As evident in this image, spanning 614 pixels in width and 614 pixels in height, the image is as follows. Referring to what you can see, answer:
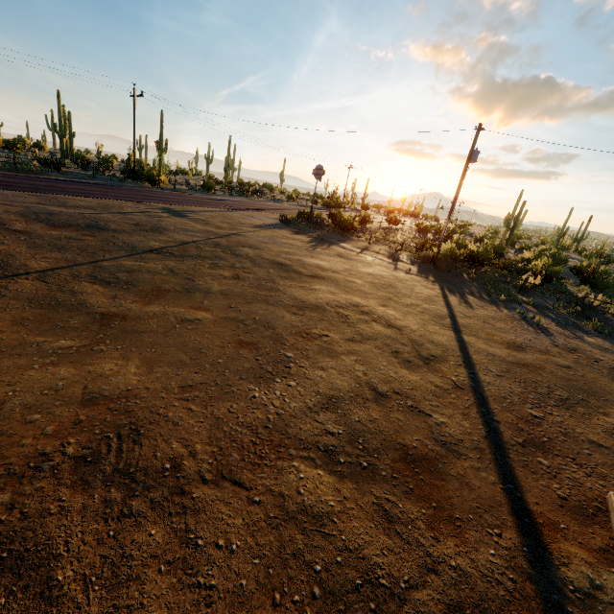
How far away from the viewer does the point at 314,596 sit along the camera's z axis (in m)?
2.64

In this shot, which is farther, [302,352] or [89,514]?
[302,352]

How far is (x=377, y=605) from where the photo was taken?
267 cm

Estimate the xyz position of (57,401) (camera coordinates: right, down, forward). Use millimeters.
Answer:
(-3323, 1257, 4082)

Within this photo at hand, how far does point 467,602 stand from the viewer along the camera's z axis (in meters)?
2.80

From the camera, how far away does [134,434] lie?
12.5 ft

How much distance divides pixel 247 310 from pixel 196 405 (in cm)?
371

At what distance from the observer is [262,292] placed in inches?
370

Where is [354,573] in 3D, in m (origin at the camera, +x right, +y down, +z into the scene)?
(0.44, 2.48, 2.86)

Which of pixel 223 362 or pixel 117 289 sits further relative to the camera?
pixel 117 289

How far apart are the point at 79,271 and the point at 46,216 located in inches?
254

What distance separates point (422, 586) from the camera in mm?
2863

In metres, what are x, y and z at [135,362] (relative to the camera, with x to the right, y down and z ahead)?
(-2.90, 0.93, 5.20)

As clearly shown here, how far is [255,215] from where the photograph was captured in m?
25.3

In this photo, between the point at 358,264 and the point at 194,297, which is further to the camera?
the point at 358,264

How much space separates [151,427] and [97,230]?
11.3 metres

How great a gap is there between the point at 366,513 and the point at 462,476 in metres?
1.66

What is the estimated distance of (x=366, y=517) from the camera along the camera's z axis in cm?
340

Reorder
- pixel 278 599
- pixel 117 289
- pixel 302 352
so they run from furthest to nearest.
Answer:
1. pixel 117 289
2. pixel 302 352
3. pixel 278 599

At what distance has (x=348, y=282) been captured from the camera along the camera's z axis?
12.1 m

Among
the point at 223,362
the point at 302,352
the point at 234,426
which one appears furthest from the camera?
the point at 302,352

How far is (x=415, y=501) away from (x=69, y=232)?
532 inches

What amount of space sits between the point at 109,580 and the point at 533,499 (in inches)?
192
